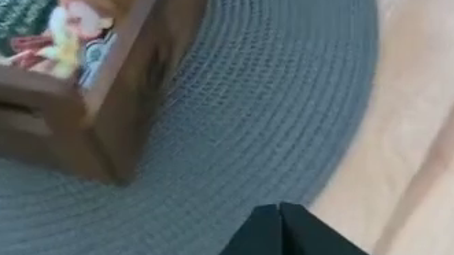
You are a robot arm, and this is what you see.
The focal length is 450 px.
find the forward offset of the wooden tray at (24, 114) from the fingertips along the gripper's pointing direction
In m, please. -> The wooden tray at (24, 114) is 0.063 meters ahead.
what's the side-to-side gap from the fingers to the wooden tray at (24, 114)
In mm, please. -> Around 89 millimeters left.
